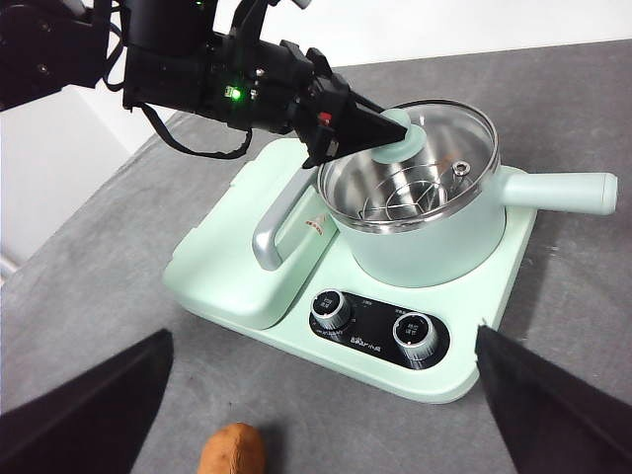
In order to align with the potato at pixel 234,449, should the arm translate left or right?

Left

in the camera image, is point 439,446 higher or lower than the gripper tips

Lower

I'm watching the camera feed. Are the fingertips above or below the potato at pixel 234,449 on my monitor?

Above

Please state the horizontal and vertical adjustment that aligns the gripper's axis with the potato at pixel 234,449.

2.9 in left / 9.0 in down

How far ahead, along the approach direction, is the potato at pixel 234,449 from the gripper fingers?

Around 7.0 in

